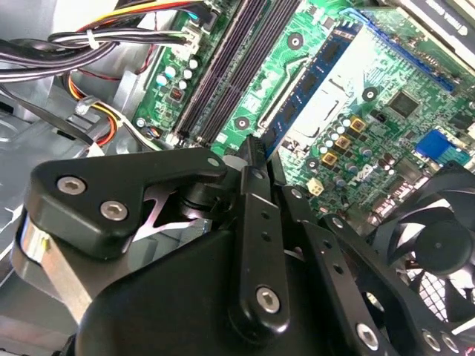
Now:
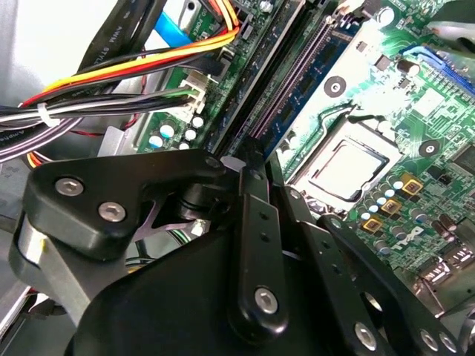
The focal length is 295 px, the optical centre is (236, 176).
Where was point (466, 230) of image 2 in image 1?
[405, 167]
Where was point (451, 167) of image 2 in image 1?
[388, 111]
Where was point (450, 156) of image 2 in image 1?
[387, 101]
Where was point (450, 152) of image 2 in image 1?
[386, 98]
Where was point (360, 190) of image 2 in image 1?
[318, 128]
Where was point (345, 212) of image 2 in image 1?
[308, 147]
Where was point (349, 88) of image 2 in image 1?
[306, 43]
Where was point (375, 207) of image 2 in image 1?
[330, 142]
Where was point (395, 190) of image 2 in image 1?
[345, 128]
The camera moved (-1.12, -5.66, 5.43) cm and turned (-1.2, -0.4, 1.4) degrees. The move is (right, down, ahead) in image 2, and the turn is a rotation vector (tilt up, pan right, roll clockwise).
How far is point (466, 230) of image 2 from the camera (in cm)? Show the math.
Match in image 1: (405, 167)
Lens distortion: small
With the camera's turn undone = (405, 167) rotated by (1.2, 0.4, -1.4) degrees = (408, 157)
Shift in y = 157 - 230 = -73 px
Pixels from centre = 157 - 176 = -19 px
Depth = (focal length · move down - pixels from centre · move ahead) / shift = (295 · (-5.66) - (-19) · 5.43) / (-73) = (-1669.7 - (-103.17)) / (-73) = -1566.53 / (-73) = 21.5 cm
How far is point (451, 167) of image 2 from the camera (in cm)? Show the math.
Match in image 1: (388, 111)
Lens distortion: small
With the camera's turn undone = (388, 111) rotated by (1.2, 0.4, -1.4) degrees = (390, 100)
Shift in y = 100 - 167 = -67 px
Pixels from centre = 100 - 176 = -76 px
Depth = (focal length · move down - pixels from centre · move ahead) / shift = (295 · (-5.66) - (-76) · 5.43) / (-67) = (-1669.7 - (-412.68)) / (-67) = -1257.02 / (-67) = 18.8 cm
